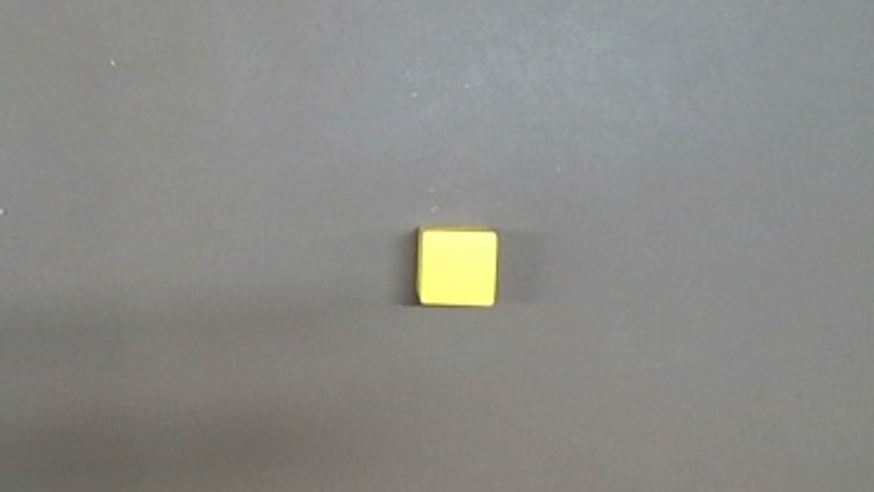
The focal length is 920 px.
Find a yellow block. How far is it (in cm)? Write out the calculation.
Location: (457, 259)
Edge pixels: (419, 267), (497, 267)
Size in the image = 497 − 419 = 78 px
Real size ≈ 5.4 cm
Distance from the camera = focal length × real size / size in the image = 920 × 5.4 / 78 = 63.7 cm
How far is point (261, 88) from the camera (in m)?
0.66
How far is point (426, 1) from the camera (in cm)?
64.4
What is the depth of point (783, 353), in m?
0.67
